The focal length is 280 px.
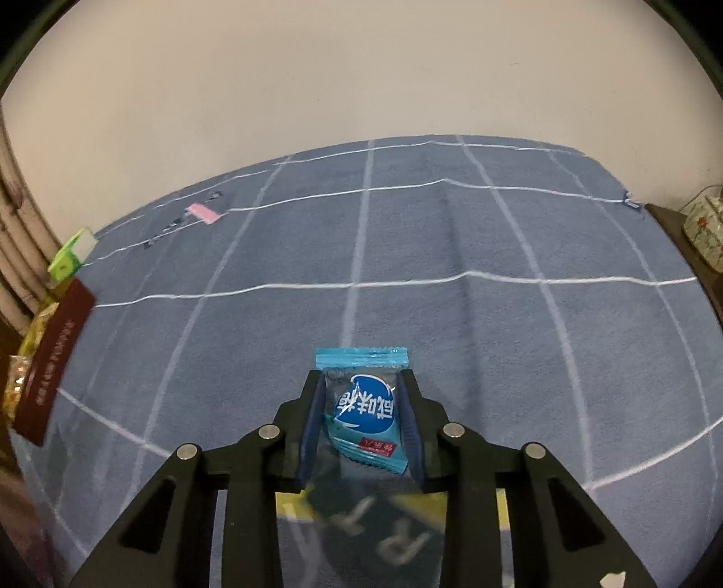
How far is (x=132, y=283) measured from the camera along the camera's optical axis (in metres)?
0.252

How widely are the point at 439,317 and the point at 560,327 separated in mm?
74

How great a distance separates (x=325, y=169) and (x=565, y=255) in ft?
0.909

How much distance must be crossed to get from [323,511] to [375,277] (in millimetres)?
138

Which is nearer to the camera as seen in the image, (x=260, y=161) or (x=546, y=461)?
(x=546, y=461)

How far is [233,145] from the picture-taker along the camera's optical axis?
37.7 cm

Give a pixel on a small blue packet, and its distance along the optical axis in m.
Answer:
(364, 410), 0.109 m

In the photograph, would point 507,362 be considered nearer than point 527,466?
No

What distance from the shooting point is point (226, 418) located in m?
0.132

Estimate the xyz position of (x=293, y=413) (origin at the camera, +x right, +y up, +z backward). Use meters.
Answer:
(-0.023, -0.037, -0.090)

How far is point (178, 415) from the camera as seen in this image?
0.136 metres

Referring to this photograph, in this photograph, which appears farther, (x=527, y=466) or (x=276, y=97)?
(x=276, y=97)

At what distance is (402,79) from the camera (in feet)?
0.930

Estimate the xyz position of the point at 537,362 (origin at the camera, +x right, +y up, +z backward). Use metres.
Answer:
(0.091, -0.028, -0.120)

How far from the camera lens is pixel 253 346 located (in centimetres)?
16.1

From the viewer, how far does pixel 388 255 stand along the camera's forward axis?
0.623ft

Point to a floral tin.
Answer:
(705, 226)

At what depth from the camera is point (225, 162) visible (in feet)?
1.316

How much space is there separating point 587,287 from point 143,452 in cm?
31.3

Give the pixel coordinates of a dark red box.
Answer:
(54,362)
